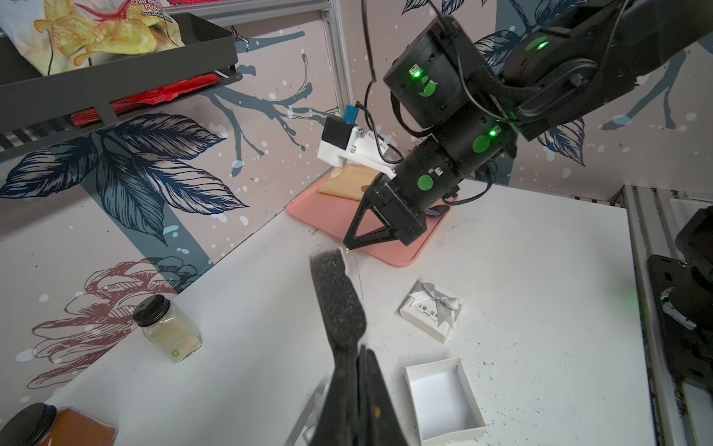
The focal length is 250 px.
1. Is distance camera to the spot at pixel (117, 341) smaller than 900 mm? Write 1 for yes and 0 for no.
1
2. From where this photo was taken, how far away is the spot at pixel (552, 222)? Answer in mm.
504
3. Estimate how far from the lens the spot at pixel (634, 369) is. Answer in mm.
307
